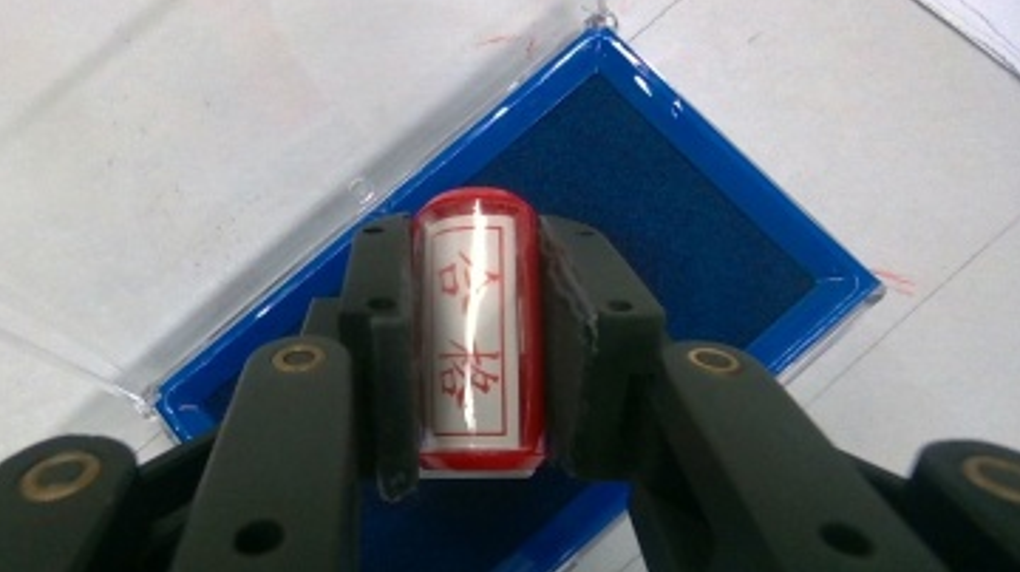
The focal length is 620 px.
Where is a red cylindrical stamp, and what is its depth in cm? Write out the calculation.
Location: (477, 222)
Endpoints: (474, 188), (483, 473)
Apparent size = √((483 - 474)² + (473 - 188)²) = 285 px
Actual size ≈ 4.9 cm
Depth = focal length × actual size / apparent size = 620 × 4.9 / 285 = 10.7 cm
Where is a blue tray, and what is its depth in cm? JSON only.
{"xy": [590, 143], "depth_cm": 13.6}
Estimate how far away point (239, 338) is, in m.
0.134
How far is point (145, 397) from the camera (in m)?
0.133
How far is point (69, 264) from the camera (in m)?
0.159
